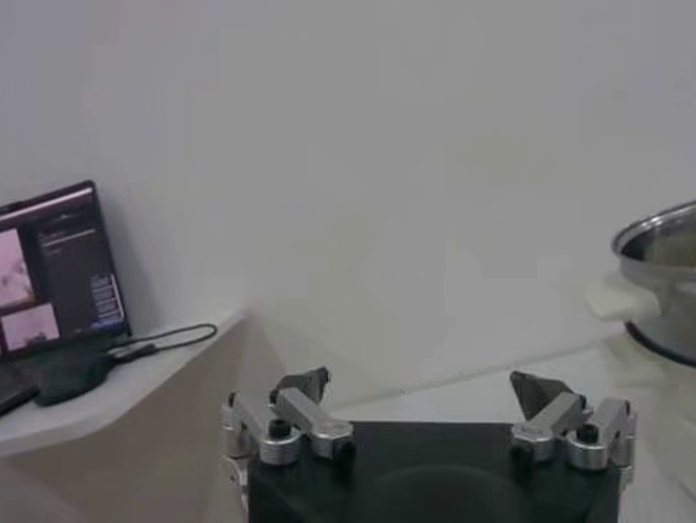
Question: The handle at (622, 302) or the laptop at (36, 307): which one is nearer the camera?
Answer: The handle

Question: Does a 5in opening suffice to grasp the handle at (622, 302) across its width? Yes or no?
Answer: Yes

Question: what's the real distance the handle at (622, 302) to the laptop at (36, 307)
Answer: 33.6in

